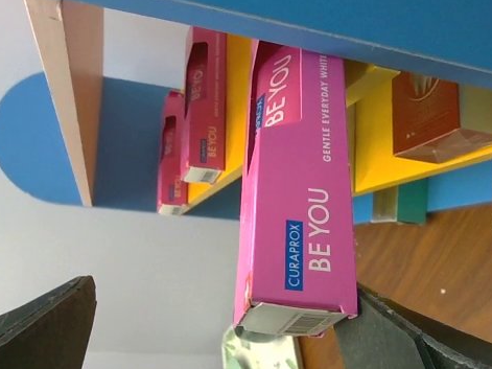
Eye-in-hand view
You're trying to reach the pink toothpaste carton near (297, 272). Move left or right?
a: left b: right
b

